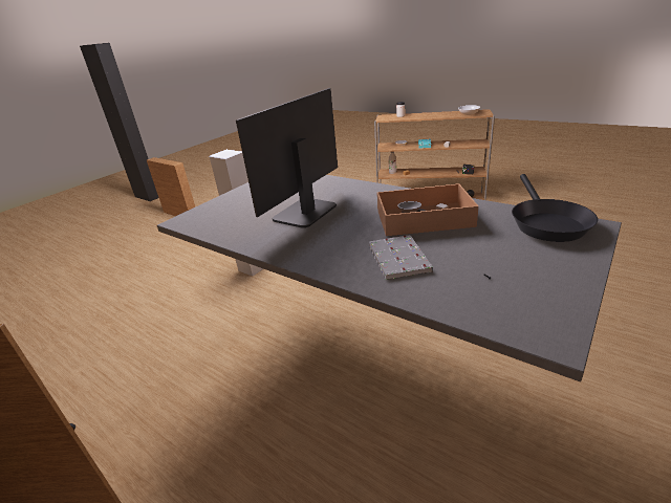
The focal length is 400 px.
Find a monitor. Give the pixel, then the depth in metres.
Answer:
(289, 156), 1.396 metres

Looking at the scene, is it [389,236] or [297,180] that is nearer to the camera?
[389,236]

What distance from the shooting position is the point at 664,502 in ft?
4.137

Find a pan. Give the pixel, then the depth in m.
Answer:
(552, 217), 1.331 m

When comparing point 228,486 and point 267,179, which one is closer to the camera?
point 267,179

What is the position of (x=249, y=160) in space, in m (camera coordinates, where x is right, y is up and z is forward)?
(-0.264, 0.277, 1.235)

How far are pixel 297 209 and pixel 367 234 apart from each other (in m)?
0.345

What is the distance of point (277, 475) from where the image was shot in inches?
57.07

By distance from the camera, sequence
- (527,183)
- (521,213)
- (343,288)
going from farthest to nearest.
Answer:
1. (527,183)
2. (521,213)
3. (343,288)

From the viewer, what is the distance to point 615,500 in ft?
4.195

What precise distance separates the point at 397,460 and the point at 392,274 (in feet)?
2.548

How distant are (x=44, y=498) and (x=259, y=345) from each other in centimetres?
97.6

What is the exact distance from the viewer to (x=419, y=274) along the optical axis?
1125 millimetres

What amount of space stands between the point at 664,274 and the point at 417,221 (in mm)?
1826

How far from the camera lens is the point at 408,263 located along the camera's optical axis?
45.16 inches

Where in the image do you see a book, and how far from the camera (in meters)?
[399,257], 1.180 meters

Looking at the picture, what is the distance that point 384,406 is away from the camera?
166.1 centimetres

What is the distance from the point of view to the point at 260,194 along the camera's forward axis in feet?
4.295

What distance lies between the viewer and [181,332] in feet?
7.159

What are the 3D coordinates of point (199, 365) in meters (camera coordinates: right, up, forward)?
(-0.658, -0.552, 1.959)
